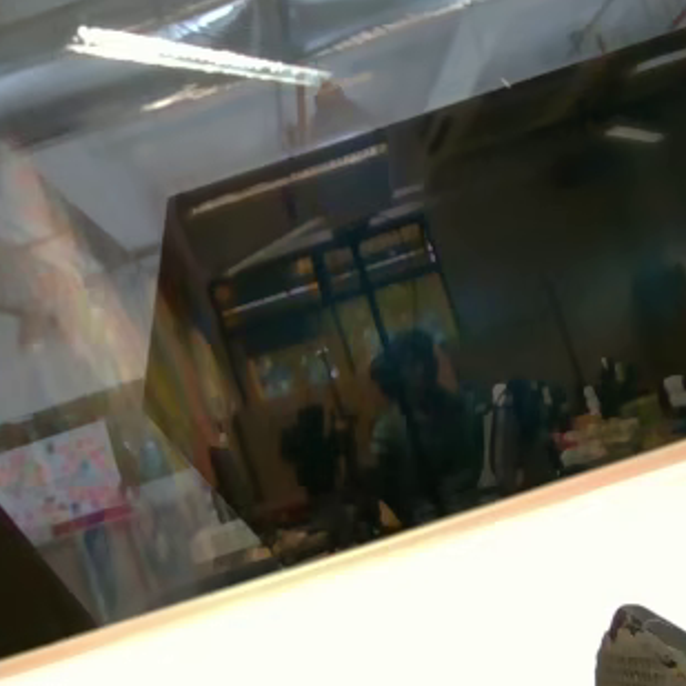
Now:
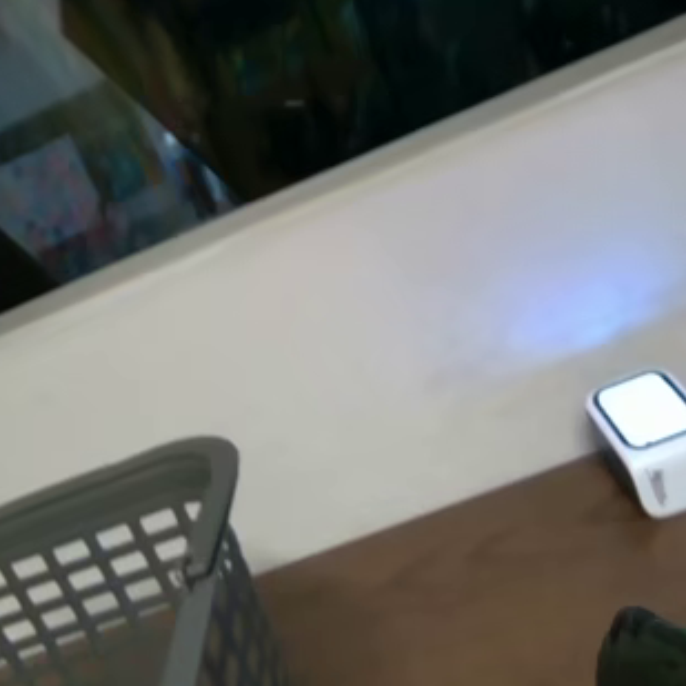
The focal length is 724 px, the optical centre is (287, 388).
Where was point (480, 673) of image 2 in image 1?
out of view
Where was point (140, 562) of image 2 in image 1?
out of view
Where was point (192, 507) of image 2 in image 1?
out of view
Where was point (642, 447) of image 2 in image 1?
out of view
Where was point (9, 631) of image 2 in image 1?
out of view
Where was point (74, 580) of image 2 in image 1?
out of view
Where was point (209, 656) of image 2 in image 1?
out of view
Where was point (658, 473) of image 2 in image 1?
out of view
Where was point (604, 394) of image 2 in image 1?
out of view
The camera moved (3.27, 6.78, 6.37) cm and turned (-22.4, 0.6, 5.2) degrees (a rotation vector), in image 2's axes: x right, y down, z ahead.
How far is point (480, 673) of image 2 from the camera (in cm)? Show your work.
Same point in image 1: out of view, so can't triangulate
Depth ≈ 56.6 cm
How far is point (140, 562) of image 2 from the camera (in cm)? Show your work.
Same point in image 1: out of view, so can't triangulate
Depth ≈ 52.0 cm
